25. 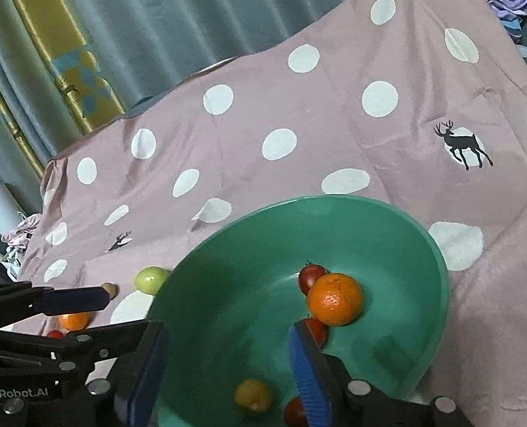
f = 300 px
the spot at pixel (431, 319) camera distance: 15.6 cm
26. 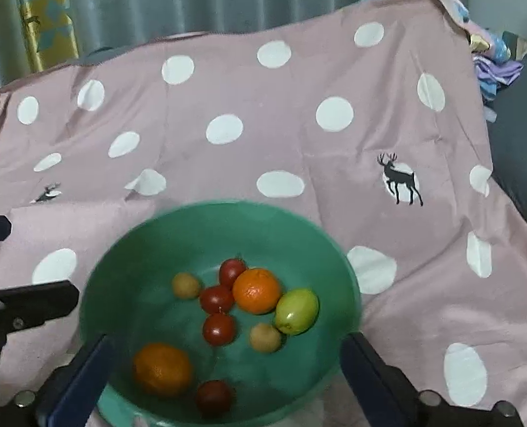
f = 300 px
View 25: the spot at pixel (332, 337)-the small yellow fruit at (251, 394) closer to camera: the small yellow fruit at (251, 394)
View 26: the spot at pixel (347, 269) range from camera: 21.3 cm
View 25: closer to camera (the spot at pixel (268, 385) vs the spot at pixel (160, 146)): the spot at pixel (268, 385)
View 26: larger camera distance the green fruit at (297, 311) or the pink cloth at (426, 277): the pink cloth
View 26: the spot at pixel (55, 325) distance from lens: 24.6 cm
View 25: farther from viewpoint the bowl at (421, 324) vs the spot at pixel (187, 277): the spot at pixel (187, 277)
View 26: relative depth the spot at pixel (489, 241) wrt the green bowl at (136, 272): 12.3 cm
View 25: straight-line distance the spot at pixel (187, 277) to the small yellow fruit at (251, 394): 11.3 cm
